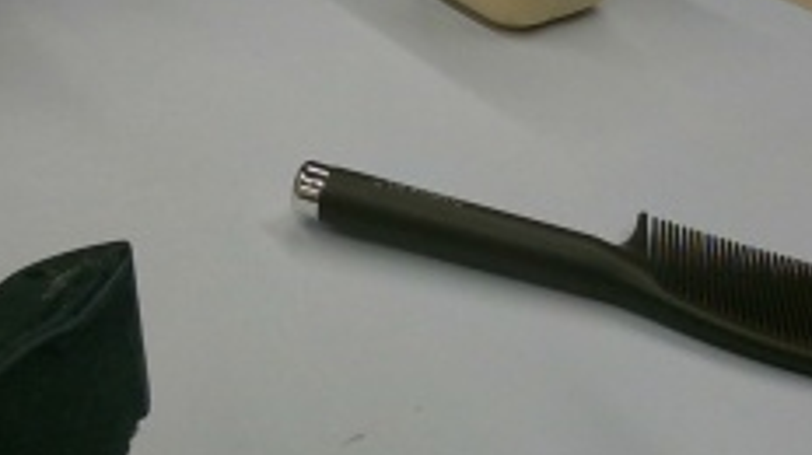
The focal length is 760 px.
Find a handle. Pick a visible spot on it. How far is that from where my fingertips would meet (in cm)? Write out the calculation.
Where the fingertips would meet: at (506, 281), depth ≈ 11.2 cm
Handle: at (435, 225), depth ≈ 23.5 cm
Forward = object depth - fingertip depth = 23.5 - 11.2 = 12.3 cm
Right of the fingertips ≈ -1.2 cm
Down from the fingertips ≈ -0.8 cm
Distance = sqrt(forward^2 + right^2 + down^2) = sqrt(12.3^2 + (-1.2)^2 + (-0.8)^2) = 12.4 cm
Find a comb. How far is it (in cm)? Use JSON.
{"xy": [799, 316], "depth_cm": 23.1}
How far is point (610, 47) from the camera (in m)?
0.377
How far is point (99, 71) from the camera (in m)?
0.313
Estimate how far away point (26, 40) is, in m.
0.326
